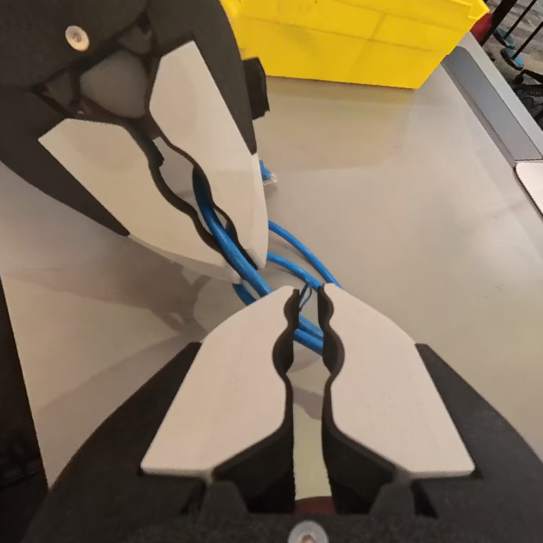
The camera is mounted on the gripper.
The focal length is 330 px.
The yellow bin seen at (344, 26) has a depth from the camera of 34.1 cm.
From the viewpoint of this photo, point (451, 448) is 5.9 cm away.
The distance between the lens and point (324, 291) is 11.8 cm.
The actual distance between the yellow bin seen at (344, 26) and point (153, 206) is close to 30.7 cm.
